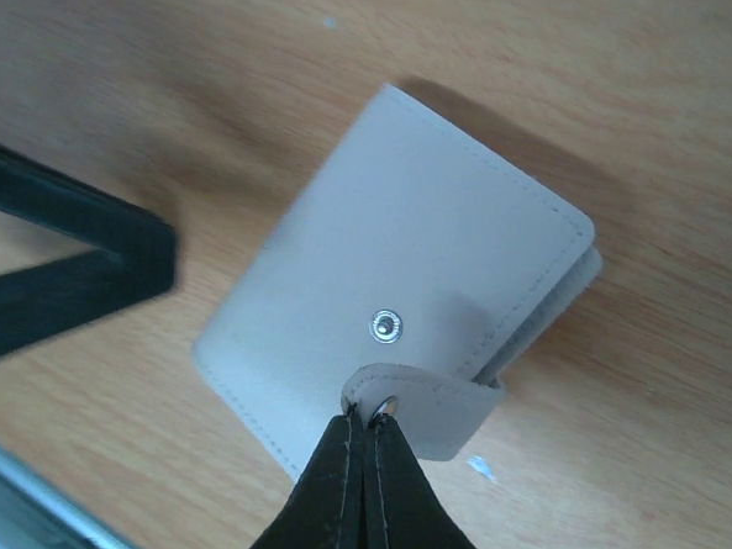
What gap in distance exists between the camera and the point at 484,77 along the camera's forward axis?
14.2 centimetres

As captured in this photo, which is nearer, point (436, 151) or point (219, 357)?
point (436, 151)

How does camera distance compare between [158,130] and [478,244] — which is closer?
[478,244]

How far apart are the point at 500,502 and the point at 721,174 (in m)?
0.11

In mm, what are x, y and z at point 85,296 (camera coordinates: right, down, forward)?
(-60, 5, 102)

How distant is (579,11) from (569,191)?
5.0cm

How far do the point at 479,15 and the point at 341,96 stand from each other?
4.7cm

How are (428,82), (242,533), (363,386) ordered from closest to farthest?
(363,386) → (428,82) → (242,533)

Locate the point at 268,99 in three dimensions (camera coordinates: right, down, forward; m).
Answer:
(-0.032, -0.058, 0.160)

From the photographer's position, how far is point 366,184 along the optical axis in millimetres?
134

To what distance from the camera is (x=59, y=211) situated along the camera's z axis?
9.6 cm

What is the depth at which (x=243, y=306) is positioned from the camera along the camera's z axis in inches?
5.79

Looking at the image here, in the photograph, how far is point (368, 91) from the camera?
151 mm

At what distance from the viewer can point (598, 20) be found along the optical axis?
0.13 metres

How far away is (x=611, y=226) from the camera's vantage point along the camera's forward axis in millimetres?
136

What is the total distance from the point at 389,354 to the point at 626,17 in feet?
0.37

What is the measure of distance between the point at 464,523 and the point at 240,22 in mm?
178

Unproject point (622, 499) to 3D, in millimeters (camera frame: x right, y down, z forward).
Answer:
(73, 64, 139)

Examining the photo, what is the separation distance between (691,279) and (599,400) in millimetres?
42

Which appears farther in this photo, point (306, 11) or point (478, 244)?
point (306, 11)

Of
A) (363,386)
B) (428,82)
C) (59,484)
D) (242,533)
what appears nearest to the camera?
(363,386)

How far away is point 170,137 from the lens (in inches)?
6.70

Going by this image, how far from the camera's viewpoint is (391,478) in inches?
2.67
